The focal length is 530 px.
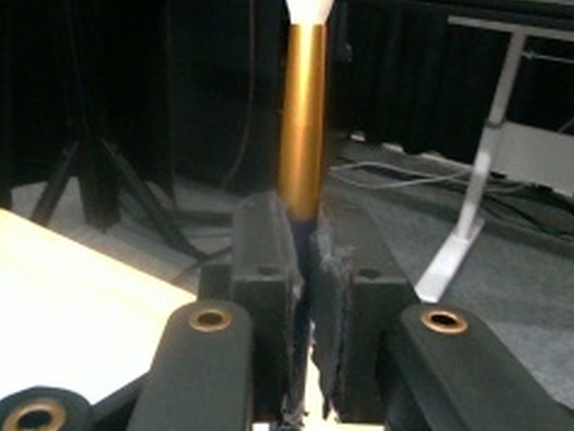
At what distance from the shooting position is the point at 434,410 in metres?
0.061

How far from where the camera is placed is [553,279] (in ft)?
5.088

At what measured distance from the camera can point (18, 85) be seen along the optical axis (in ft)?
4.157

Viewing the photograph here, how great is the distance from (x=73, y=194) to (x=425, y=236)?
1.136 m

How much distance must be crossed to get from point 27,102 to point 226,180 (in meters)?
0.601

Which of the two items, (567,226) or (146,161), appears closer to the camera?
(146,161)

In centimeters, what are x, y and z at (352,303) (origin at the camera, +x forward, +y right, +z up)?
(7.7, 0.9, -1.3)

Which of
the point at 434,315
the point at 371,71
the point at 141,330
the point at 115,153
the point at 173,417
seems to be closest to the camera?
the point at 173,417

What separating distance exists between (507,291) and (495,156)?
1.236 ft

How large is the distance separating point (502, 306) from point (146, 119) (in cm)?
107.3

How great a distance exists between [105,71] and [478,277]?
46.51 inches

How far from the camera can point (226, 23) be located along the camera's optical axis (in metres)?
1.336

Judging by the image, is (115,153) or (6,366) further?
(115,153)

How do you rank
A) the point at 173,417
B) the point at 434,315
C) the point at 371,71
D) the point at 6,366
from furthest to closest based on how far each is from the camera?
the point at 371,71, the point at 6,366, the point at 434,315, the point at 173,417

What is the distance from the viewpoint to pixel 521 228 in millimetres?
1764

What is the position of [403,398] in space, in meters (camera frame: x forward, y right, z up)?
(0.073, 0.015, -0.025)

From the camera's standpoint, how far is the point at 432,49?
6.462 ft

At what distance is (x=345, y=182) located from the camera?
1.972 meters

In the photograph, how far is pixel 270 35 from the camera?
1424 millimetres

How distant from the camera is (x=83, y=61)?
1.288 metres

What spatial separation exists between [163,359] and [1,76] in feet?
4.508

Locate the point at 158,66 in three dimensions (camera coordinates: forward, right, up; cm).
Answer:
(127.9, -31.9, 36.8)
